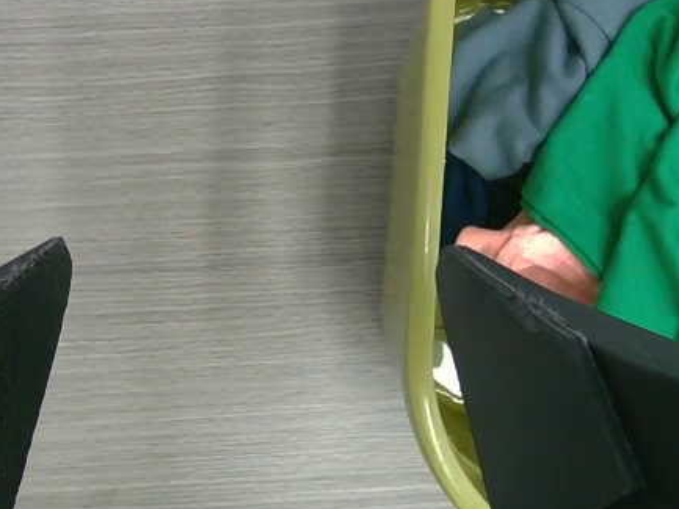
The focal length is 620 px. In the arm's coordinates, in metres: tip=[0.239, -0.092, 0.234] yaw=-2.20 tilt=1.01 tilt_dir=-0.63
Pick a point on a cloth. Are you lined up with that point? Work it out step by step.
Cloth: pixel (653, 177)
Going straight down, the gripper lands at: (262, 262)
Offset right in the picture ≈ 0.167 m
Offset up in the picture ≈ 0.035 m
Picture right, in the arm's axes = (cos(yaw), sin(yaw)) = (cos(-2.20), sin(-2.20)) = (-0.589, -0.808)
Picture up, in the arm's axes = (-sin(yaw), cos(yaw)) = (0.808, -0.589)
Move = offset right × picture right + offset up × picture up = 0.167 × (-0.589, -0.808) + 0.035 × (0.808, -0.589) = (-0.070, -0.156) m
Goal = tip + move = (0.239, -0.092) + (-0.070, -0.156) = (0.169, -0.248) m
Length of the move = √((-0.070)² + (-0.156)²) = 0.171 m
Lined up (within 0.02 m)? 0.171 ≥ 0.02, so no
